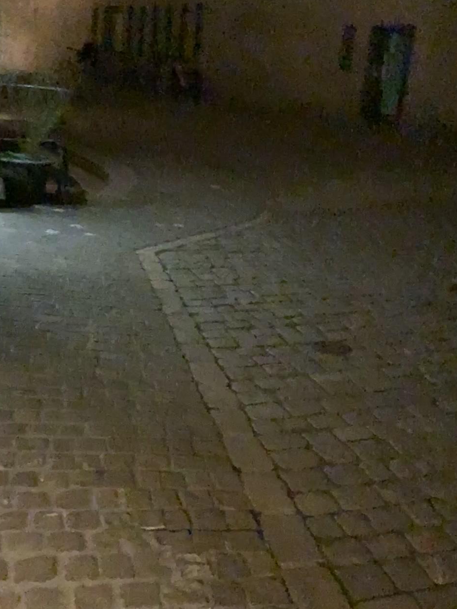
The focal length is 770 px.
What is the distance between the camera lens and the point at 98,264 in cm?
481

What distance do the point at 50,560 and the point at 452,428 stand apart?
1.68 meters

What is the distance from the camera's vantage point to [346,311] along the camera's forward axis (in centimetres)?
439

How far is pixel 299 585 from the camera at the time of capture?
2021 millimetres

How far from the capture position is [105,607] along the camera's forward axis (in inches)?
72.5

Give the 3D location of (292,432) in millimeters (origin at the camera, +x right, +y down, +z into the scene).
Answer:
(239, 481, 2896)

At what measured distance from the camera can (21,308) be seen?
383cm

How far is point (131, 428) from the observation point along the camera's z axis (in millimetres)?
2761

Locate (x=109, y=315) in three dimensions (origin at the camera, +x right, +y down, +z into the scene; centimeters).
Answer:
(-61, 6, 394)

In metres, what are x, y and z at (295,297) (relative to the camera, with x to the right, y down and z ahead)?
(0.40, -0.04, 4.64)

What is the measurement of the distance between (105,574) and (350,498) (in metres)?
0.88

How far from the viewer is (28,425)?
2.67 metres

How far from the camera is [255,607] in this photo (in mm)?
1917

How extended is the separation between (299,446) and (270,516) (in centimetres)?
50

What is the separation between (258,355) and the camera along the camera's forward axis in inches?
143
